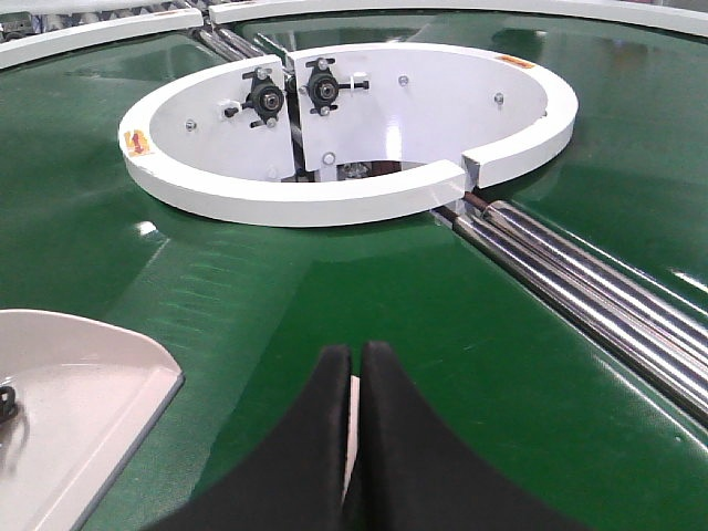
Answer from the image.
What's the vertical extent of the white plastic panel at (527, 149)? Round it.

4 centimeters.

